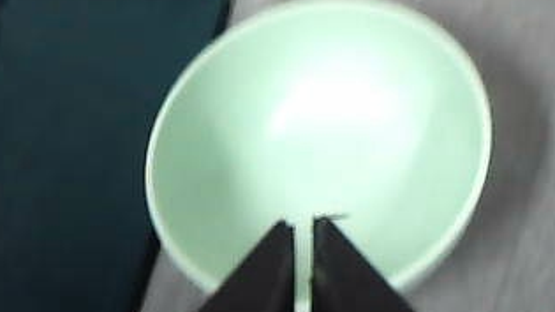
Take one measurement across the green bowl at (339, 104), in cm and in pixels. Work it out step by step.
Real size ≈ 13.4 cm
Opposite edges: (149, 202), (486, 105)
Size in pixels = √((486 - 149)² + (202 - 105)²) = 351 px
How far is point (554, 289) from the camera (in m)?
0.305
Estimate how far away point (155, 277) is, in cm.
35.4
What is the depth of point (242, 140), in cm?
36.6
